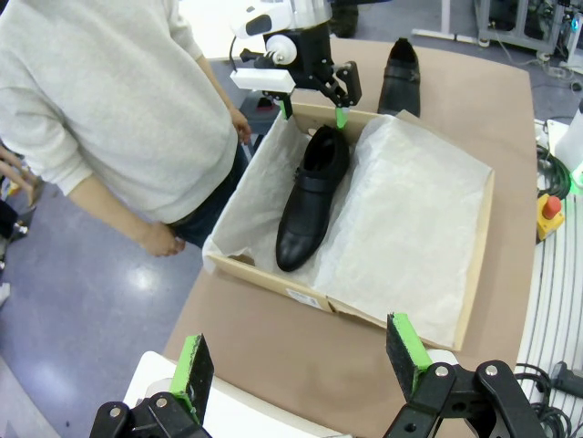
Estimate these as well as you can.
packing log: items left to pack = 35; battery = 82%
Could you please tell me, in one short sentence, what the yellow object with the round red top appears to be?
It appears to be an emergency stop button.
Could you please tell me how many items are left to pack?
35 items
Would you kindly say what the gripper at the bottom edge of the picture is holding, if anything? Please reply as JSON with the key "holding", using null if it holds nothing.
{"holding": null}
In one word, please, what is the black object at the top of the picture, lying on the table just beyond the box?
Shoe
Figure out whether the box near (254, 272) or the spot at (129, 155) is nearer the camera. Answer in a sentence.
The closer one is the box near (254, 272).
